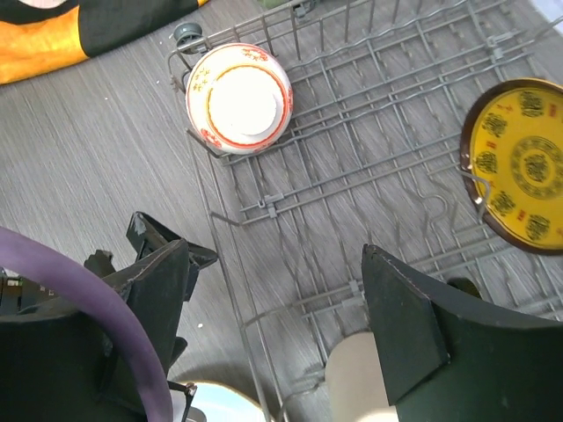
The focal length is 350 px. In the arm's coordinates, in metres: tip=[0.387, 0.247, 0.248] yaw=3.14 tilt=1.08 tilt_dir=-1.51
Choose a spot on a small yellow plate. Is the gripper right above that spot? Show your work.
Small yellow plate: at (513, 127)
Going straight down, the gripper lands at: (303, 269)
Offset right in the image: about 0.191 m
Offset up in the image: about 0.121 m
Image right, in the arm's axes = (cos(yaw), sin(yaw)) = (cos(3.14), sin(3.14)) = (-1.000, 0.002)
Image up, in the arm's axes = (-sin(yaw), cos(yaw)) = (-0.002, -1.000)
Move = offset right * image right + offset up * image up = 0.191 * (-1.000, 0.002) + 0.121 * (-0.002, -1.000) = (-0.191, -0.121) m
Goal = tip + move = (0.387, 0.247) + (-0.191, -0.121) = (0.196, 0.126) m
Length of the move = sqrt((-0.191)^2 + (-0.121)^2) = 0.226 m
Lined up (within 0.02 m)? 0.226 >= 0.02, so no
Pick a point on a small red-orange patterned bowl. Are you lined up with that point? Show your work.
Small red-orange patterned bowl: at (239, 94)
Going straight down, the gripper lands at: (303, 269)
Offset right in the image: about -0.051 m
Offset up in the image: about 0.152 m
Image right, in the arm's axes = (cos(yaw), sin(yaw)) = (cos(3.14), sin(3.14)) = (-1.000, 0.002)
Image up, in the arm's axes = (-sin(yaw), cos(yaw)) = (-0.002, -1.000)
Move = offset right * image right + offset up * image up = -0.051 * (-1.000, 0.002) + 0.152 * (-0.002, -1.000) = (0.051, -0.152) m
Goal = tip + move = (0.387, 0.247) + (0.051, -0.152) = (0.438, 0.095) m
Length of the move = sqrt(0.051^2 + (-0.152)^2) = 0.160 m
Lined up (within 0.02 m)? 0.160 >= 0.02, so no
